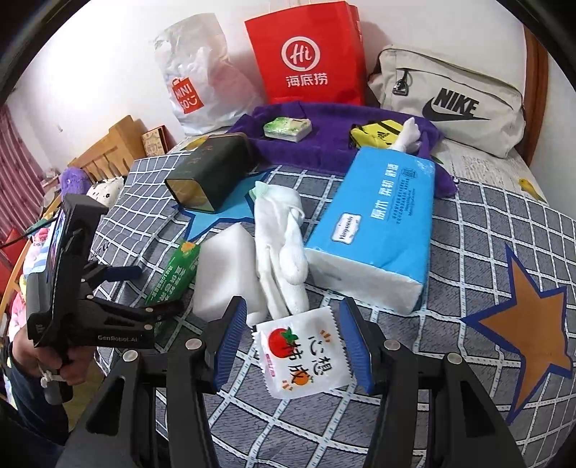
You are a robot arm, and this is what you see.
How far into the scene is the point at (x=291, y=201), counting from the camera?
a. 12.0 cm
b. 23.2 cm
b
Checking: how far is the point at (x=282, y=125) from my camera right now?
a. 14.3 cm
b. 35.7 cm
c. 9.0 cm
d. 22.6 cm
b
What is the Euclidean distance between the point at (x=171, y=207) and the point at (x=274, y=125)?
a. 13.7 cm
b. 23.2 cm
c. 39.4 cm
b
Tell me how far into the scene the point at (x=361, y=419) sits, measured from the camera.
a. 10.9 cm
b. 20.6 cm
a
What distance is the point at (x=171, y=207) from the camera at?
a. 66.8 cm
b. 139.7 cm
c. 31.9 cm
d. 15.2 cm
c
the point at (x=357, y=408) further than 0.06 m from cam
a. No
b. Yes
b
